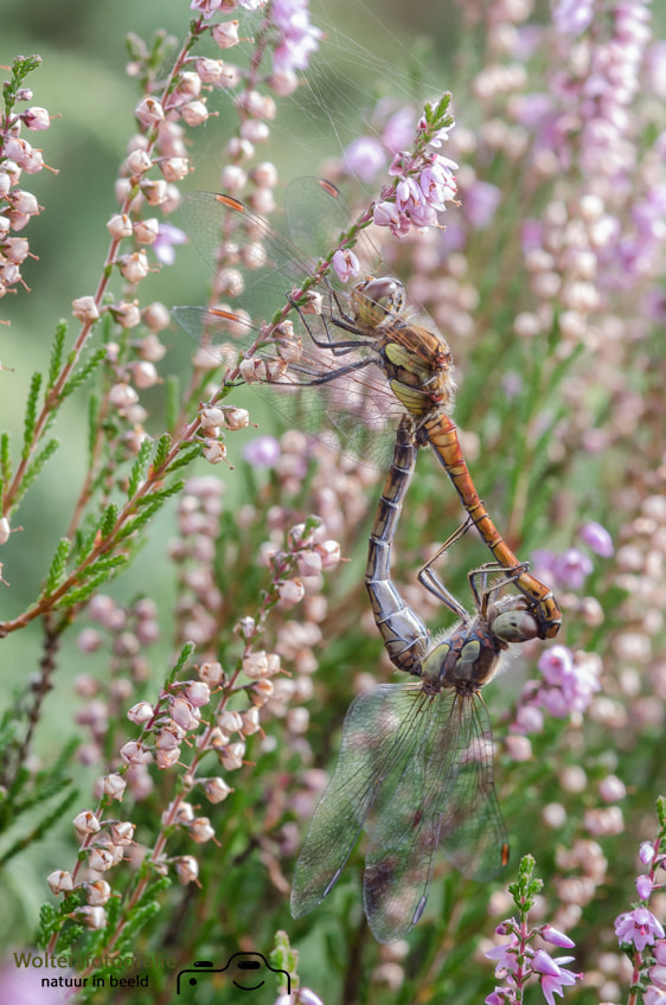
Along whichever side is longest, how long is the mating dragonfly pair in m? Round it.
0.08
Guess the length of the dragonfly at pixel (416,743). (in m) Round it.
0.06
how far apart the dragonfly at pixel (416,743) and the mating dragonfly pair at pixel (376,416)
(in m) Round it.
0.04
